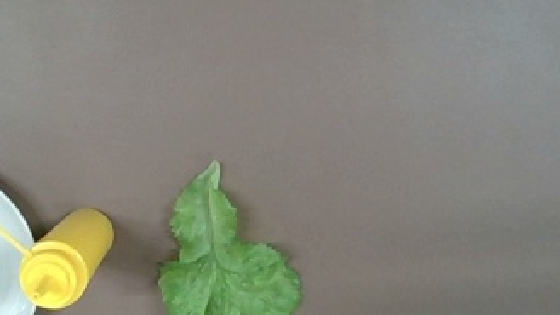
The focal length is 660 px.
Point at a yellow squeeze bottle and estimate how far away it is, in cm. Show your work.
Position in the image: (65, 257)
Endpoints: (45, 235), (90, 279)
Size in pixels = sqrt((90 - 45)^2 + (279 - 235)^2) = 63 px
True size ≈ 4.4 cm
Distance from the camera = focal length * true size / size in pixels = 660 * 4.4 / 63 = 46.1 cm
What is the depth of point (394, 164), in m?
0.58
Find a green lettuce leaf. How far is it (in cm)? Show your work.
Position in the image: (232, 292)
Endpoints: (167, 304), (251, 243)
Size in pixels = sqrt((251 - 167)^2 + (304 - 243)^2) = 104 px
True size ≈ 9.0 cm
Distance from the camera = focal length * true size / size in pixels = 660 * 9.0 / 104 = 57.1 cm
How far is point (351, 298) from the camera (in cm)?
59.0
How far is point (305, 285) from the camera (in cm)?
59.0
